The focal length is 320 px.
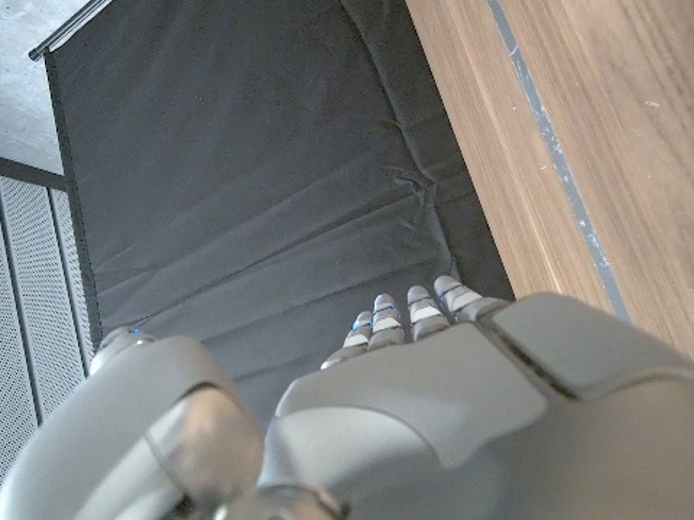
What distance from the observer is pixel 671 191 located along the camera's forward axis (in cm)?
19.1

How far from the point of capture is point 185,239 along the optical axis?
658 mm

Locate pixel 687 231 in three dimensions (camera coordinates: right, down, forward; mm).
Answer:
(187, -14, 190)

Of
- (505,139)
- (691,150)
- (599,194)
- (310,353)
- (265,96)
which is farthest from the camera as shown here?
(265,96)

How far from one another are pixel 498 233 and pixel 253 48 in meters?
0.589

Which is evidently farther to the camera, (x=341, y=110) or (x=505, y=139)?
(x=341, y=110)

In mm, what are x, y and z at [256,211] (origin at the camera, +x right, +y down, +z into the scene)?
(-180, -87, 627)

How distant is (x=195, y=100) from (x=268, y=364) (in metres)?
0.546

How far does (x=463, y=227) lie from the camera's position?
1.781 ft

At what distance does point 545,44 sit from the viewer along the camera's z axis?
0.255 m

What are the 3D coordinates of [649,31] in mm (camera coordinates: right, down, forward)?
(150, -105, 173)

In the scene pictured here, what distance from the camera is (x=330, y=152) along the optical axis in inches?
23.87

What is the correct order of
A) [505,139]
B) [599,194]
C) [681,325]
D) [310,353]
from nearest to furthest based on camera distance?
1. [681,325]
2. [599,194]
3. [505,139]
4. [310,353]

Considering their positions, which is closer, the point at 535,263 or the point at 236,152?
the point at 535,263

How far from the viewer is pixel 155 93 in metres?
0.727

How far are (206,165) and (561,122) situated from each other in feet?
2.041

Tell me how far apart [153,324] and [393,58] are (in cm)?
67.6

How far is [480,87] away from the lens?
1.309 feet

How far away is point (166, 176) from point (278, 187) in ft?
0.899

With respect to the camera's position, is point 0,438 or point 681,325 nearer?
point 681,325

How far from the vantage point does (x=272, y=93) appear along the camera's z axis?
0.651 m

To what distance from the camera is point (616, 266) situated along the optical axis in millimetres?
259

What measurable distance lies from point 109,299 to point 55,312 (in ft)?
2.839
